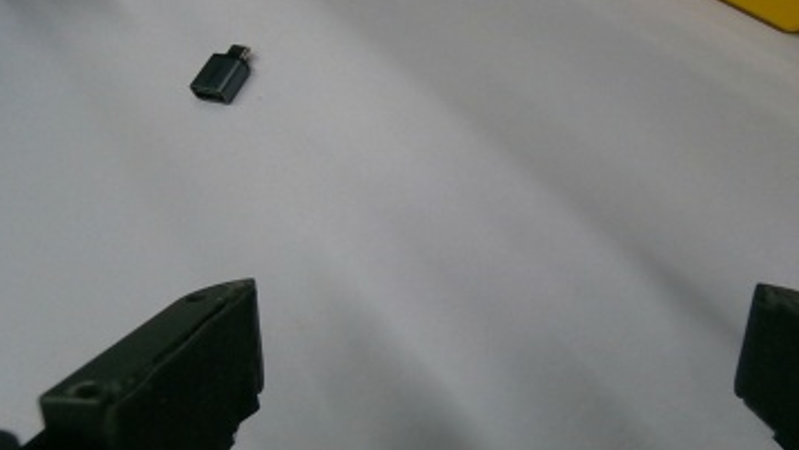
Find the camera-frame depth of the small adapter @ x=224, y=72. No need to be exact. About 18 cm.
